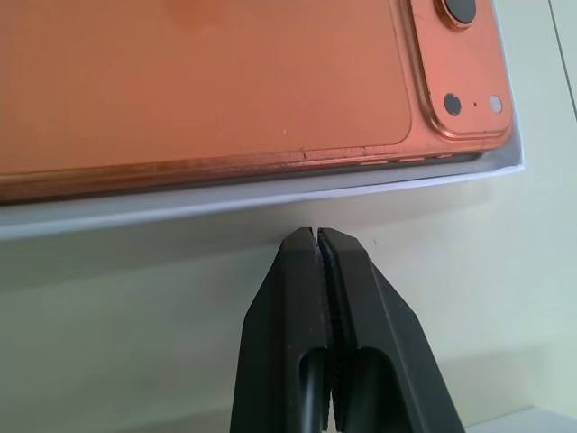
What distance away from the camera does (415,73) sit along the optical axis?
4.03 inches

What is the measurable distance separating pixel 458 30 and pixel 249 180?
8.3 cm

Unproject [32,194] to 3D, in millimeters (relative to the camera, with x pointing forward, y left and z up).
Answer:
(67, 48, 4)

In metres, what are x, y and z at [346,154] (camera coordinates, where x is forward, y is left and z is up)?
(0.090, -0.016, 0.016)

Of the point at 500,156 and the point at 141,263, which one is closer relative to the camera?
the point at 141,263

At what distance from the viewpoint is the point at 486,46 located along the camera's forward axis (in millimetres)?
114

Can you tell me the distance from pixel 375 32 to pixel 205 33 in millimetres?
49

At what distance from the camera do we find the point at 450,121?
4.07 inches

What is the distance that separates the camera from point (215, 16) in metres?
0.080

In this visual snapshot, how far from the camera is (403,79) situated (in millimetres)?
101

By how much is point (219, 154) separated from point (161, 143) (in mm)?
12

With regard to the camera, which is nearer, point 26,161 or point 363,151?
point 26,161

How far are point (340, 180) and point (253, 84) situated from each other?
33mm

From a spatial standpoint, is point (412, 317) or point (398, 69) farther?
point (398, 69)

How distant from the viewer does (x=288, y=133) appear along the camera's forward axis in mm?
84

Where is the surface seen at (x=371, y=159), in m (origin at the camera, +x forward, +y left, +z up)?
(0.094, -0.023, 0.015)

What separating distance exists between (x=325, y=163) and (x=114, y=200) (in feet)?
0.160

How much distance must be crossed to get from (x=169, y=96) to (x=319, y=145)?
0.117ft

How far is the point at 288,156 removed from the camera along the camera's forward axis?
0.273 ft

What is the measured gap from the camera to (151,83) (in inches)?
2.90

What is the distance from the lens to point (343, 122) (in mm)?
90
